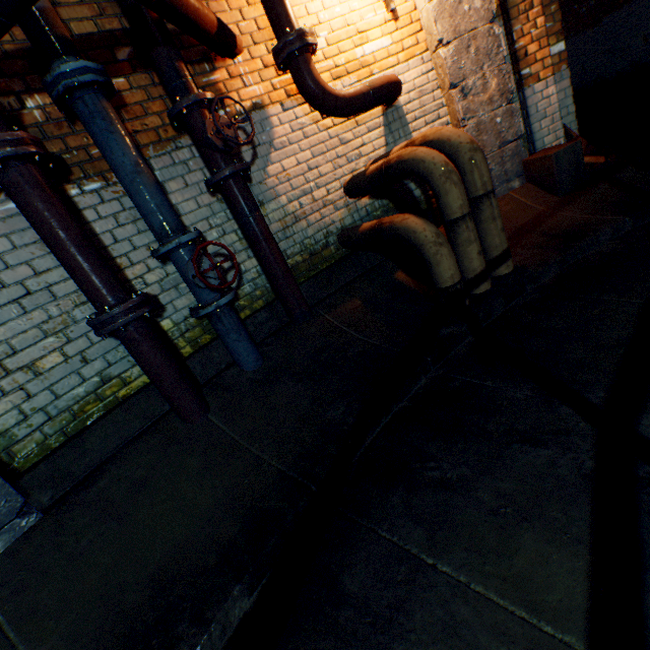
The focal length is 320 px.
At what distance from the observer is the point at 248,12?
279 cm

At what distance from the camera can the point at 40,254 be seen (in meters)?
2.11

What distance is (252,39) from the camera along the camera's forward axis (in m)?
2.83

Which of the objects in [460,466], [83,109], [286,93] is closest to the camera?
[460,466]

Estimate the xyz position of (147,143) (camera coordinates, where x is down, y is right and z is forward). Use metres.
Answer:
(-1.39, -1.36, 2.50)

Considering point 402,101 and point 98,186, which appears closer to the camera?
point 98,186

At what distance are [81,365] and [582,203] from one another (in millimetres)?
4647

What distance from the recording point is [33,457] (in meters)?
2.02

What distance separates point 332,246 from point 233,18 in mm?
2069

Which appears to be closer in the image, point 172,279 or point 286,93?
point 172,279

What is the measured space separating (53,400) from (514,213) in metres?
4.45

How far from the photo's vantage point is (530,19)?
337 centimetres

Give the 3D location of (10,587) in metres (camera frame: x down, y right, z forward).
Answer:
(1.31, -1.57, 1.63)

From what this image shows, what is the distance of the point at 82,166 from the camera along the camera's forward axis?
2.26 m

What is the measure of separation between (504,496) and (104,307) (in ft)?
7.71

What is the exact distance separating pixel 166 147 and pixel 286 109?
119 centimetres

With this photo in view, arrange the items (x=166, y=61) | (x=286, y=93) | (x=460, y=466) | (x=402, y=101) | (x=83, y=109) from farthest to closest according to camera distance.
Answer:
(x=402, y=101)
(x=286, y=93)
(x=166, y=61)
(x=83, y=109)
(x=460, y=466)

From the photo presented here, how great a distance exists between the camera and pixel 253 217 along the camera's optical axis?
8.68ft

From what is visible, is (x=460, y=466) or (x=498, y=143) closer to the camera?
(x=460, y=466)

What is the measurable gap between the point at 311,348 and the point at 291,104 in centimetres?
230

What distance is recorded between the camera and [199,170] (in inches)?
107

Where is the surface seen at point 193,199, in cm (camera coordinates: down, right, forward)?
(-104, -109, 270)

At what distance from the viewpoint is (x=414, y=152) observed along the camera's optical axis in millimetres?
2488
